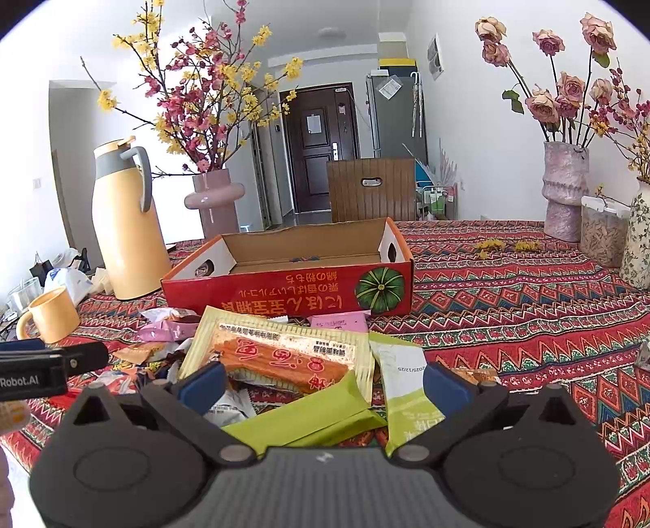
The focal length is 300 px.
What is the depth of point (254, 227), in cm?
347.0
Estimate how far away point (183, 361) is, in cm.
27.1
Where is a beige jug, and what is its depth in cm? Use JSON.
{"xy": [125, 219], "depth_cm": 46.0}
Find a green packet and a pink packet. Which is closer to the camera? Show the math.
Green packet: at (328, 416), depth ≈ 20.1 cm
Pink packet: at (353, 321), depth ≈ 32.6 cm
Depths: 20.1 < 32.6
Closer to the camera: green packet
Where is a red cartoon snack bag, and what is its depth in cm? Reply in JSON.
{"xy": [256, 362], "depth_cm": 25.2}
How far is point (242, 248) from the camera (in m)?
0.581
